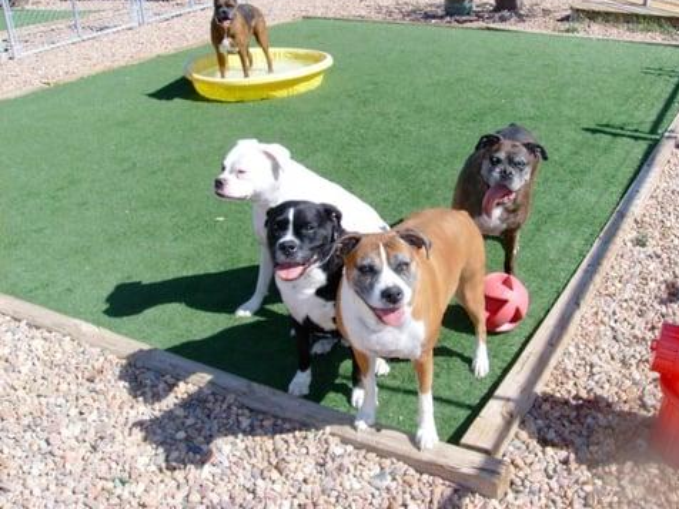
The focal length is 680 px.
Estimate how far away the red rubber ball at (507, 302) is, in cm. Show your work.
Edge pixels: (503, 272), (503, 332)
Real size ~ 34.6 cm
Size in pixels = 332 - 272 = 60 px
Depth = focal length * real size / size in pixels = 680 * 34.6 / 60 = 392.1 cm
